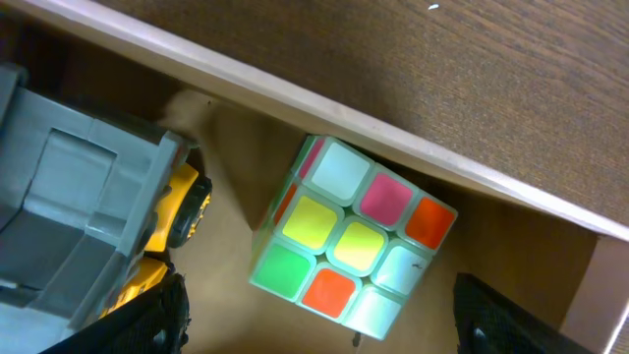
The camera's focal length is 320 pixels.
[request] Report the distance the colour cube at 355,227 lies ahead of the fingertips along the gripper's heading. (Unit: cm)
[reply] 2.3
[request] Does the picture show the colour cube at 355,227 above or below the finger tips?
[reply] above
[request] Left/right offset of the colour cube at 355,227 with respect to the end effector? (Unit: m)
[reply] right 0.015
